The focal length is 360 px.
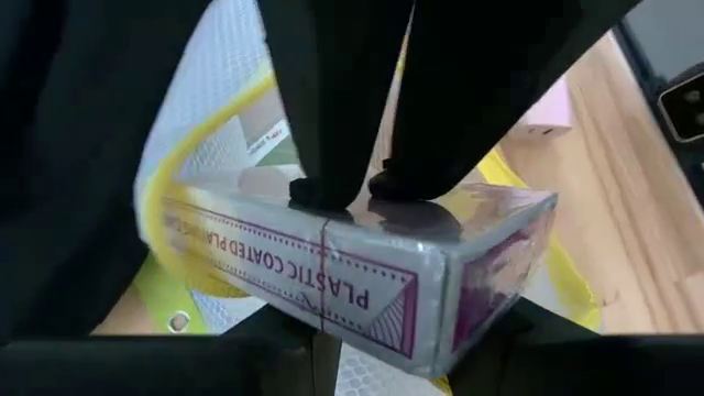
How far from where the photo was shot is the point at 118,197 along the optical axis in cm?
22.2

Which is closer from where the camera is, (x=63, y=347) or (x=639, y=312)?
(x=63, y=347)

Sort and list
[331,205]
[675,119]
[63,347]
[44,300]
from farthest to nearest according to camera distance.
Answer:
[675,119] > [44,300] > [331,205] > [63,347]

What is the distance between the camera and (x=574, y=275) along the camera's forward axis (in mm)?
261

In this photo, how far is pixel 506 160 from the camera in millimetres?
276

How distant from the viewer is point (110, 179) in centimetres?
22.3

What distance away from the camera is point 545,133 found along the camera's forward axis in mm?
284

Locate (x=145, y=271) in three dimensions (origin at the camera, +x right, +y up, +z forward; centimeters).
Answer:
(-13.5, -4.5, 22.8)

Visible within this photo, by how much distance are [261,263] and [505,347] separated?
0.147ft

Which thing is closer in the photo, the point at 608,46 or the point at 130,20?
the point at 130,20

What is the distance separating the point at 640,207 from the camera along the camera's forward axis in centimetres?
28.1

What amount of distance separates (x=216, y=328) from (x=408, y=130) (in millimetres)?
209

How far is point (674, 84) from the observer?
0.881 ft

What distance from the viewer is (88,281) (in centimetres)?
21.5

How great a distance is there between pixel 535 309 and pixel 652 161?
1.026ft

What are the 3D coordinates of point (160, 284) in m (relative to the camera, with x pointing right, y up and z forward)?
(-0.125, -0.053, 0.226)

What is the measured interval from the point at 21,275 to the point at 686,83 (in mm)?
455
